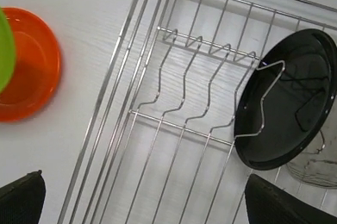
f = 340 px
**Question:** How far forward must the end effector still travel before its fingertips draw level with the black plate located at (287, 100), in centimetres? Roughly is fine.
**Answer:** 16

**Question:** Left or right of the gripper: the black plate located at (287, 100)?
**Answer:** right

